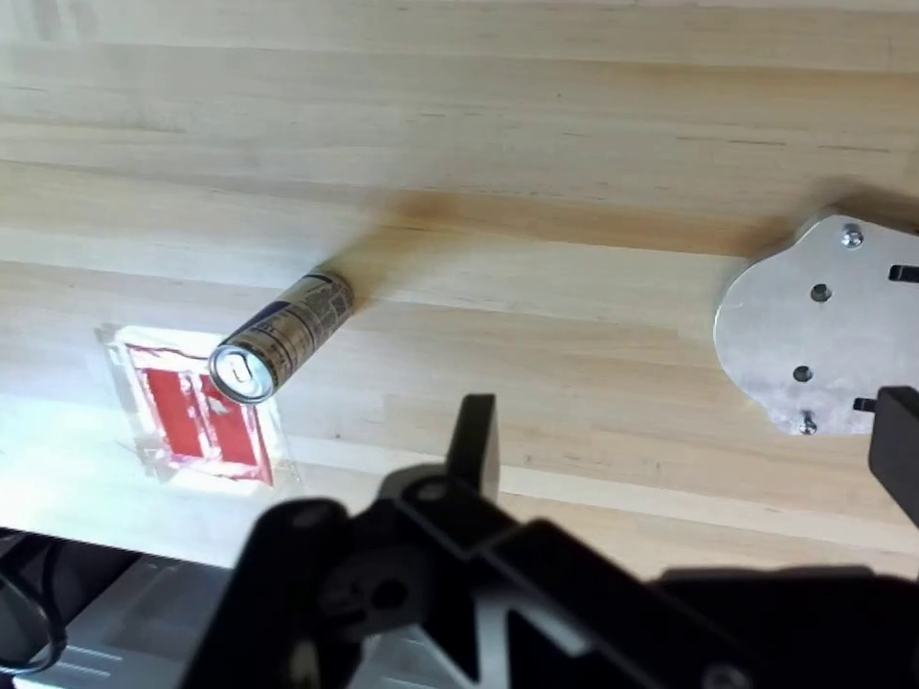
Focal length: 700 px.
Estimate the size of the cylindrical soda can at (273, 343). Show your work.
Actual size ≈ 13.7 cm
Edge pixels: (220, 392), (343, 279)
Apparent size = √((343 − 220)² + (392 − 279)²) = 167 px
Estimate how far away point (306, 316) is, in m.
0.554
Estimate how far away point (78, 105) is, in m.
0.581
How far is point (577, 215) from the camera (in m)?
0.535
